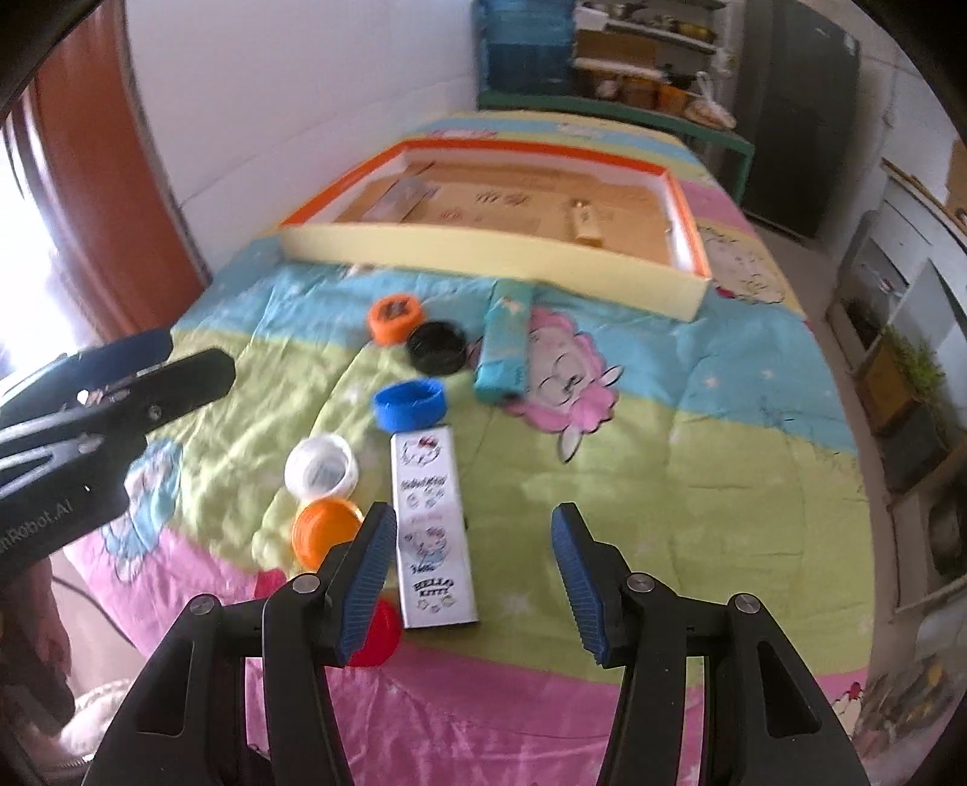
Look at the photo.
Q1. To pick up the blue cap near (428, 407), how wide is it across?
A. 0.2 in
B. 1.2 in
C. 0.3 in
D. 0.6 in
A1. B

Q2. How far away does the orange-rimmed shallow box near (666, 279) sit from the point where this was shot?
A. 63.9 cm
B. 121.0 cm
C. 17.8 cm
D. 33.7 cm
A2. C

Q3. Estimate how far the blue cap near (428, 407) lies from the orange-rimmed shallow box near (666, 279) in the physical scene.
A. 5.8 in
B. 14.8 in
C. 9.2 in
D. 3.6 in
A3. A

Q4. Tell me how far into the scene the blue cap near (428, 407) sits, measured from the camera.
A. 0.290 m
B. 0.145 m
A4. B

